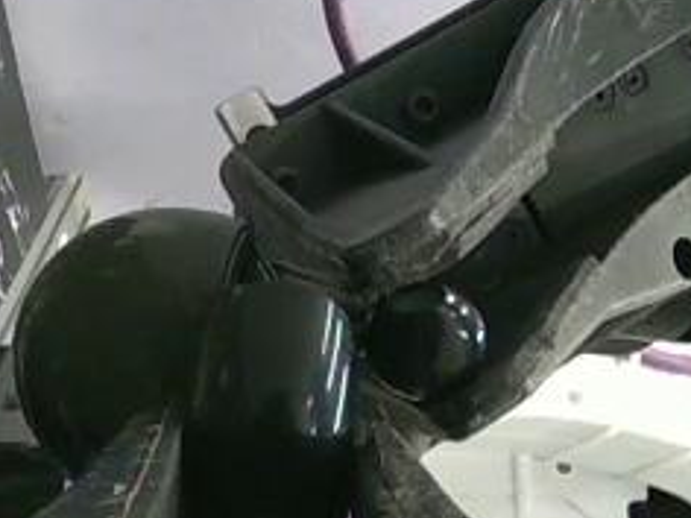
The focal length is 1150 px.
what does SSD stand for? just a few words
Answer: Solid-state drive
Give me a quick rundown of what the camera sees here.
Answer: Close-up view of some glossy black rounded objects near scuffed dark gripper parts. A dark frame with recesses and screw holes runs across the upper right. The background is mostly pale, with bits of purple cable or tubing showing.
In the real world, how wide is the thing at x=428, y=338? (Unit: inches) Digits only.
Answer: 0.6
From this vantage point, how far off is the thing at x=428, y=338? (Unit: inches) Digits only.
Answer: 5.6
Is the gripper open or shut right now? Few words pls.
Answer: Partly open
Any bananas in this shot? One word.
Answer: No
